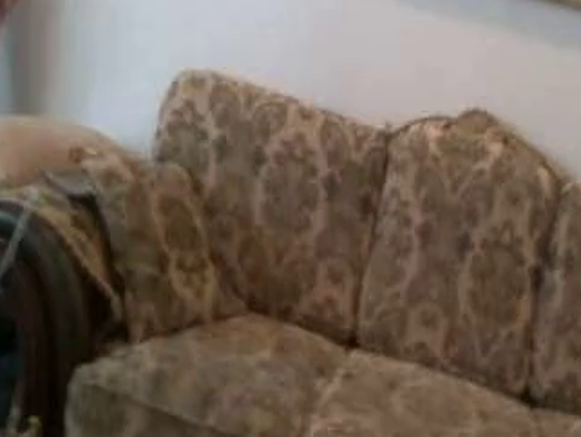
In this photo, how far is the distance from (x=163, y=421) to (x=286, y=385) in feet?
0.961

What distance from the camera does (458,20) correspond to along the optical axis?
6.719 ft

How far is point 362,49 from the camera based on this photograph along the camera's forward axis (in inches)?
84.56

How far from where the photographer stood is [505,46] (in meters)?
2.006

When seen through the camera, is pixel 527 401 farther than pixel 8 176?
No

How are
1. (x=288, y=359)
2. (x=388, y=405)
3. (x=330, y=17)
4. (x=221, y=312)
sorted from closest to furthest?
1. (x=388, y=405)
2. (x=288, y=359)
3. (x=221, y=312)
4. (x=330, y=17)

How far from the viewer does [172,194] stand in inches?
68.47

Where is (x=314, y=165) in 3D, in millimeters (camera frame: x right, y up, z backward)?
(80, 123, -1895)

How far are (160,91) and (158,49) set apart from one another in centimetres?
11.5

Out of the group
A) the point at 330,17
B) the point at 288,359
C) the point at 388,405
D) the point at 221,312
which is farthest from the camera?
the point at 330,17

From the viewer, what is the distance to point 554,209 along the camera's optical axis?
5.659 feet

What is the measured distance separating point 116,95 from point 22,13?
1.470 ft

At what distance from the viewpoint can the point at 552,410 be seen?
5.352ft

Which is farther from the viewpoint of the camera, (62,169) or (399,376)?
(62,169)

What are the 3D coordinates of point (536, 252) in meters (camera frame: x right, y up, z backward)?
(0.753, -0.076, -1.718)

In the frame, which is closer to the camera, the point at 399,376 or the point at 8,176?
the point at 399,376

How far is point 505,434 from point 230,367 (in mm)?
707

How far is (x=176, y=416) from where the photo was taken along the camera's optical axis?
1.335 m

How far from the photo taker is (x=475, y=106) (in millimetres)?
2047

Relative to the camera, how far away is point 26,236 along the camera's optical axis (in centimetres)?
147.1

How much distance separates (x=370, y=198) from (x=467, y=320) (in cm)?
41.9

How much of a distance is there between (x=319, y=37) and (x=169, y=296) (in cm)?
97.6

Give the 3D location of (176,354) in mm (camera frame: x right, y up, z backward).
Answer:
(-272, -250, -1471)
